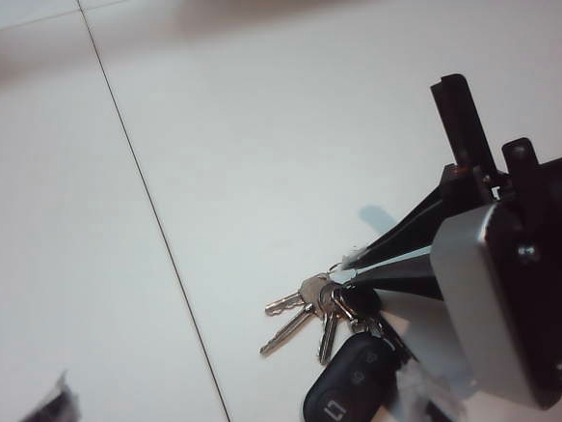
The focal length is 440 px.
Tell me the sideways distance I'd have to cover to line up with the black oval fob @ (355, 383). 4.9 centimeters right
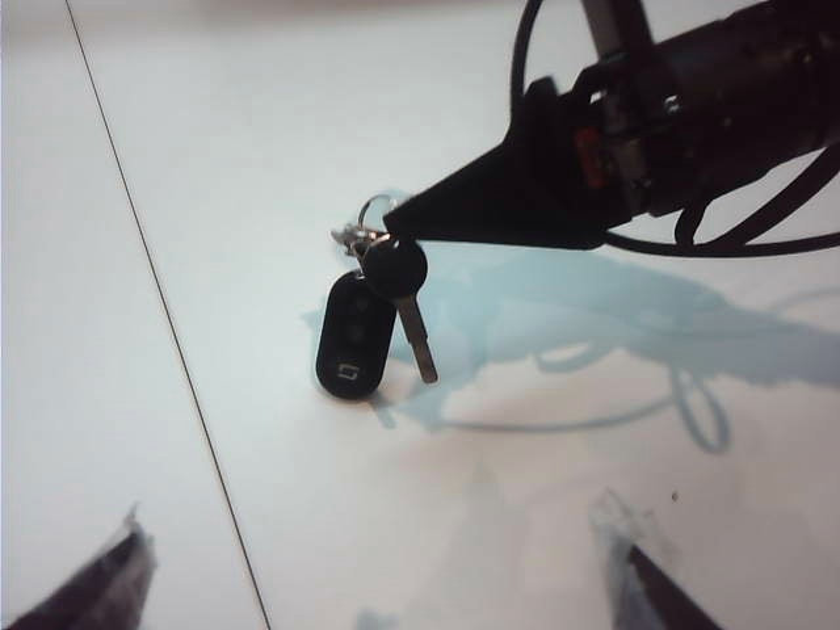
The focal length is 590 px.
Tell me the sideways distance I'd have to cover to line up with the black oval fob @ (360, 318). 2.7 centimeters left
